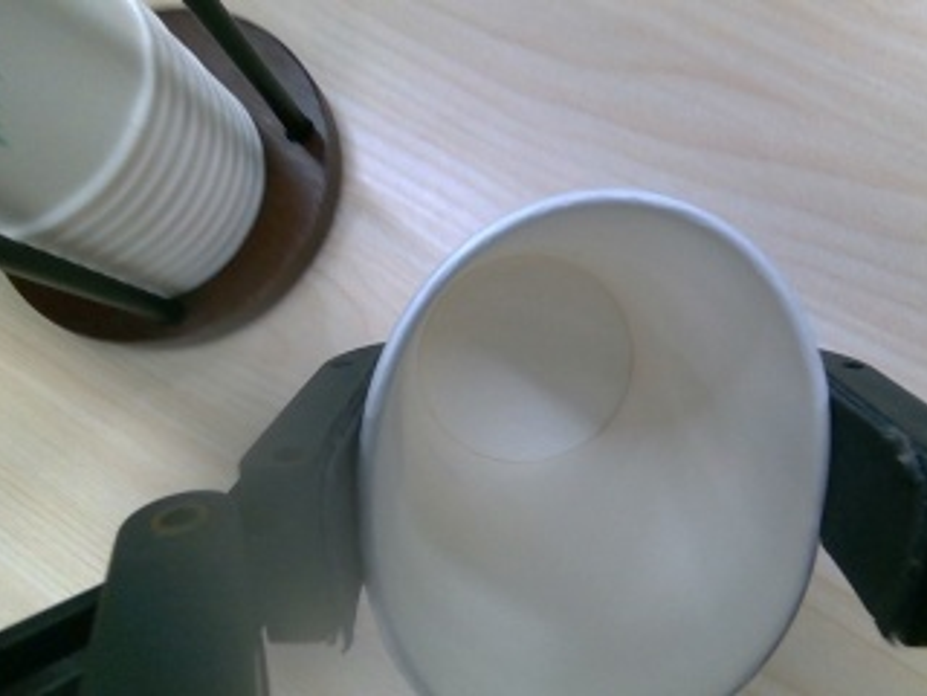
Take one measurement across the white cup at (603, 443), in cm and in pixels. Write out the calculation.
Physical span: about 6.2 cm
Opposite edges: (363, 443), (827, 443)
Span in pixels = 827 - 363 = 464 px
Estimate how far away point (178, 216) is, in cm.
15.3
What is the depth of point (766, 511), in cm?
9.3
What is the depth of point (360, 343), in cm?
18.4
